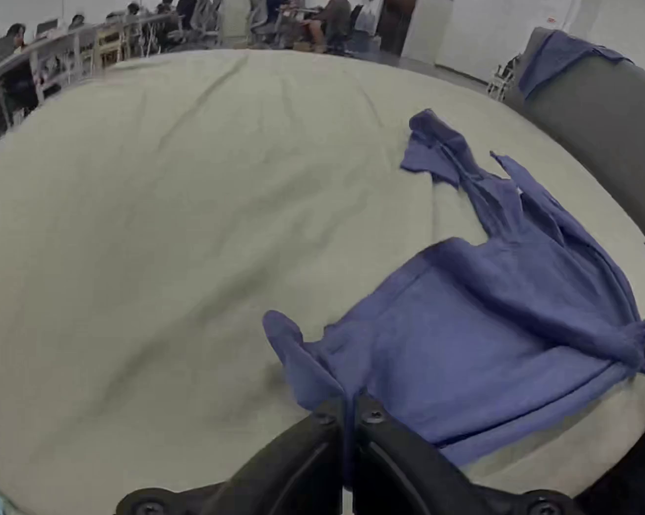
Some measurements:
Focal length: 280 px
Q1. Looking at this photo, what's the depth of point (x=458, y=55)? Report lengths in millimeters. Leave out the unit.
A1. 5454

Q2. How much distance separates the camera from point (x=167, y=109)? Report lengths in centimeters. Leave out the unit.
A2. 42.8

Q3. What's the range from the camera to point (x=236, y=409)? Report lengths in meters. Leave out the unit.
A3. 0.149

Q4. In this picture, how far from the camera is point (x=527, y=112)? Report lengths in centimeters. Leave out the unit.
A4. 99.6

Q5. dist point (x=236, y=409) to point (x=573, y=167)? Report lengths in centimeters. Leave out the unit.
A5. 111.0

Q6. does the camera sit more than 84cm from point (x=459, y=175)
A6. No.

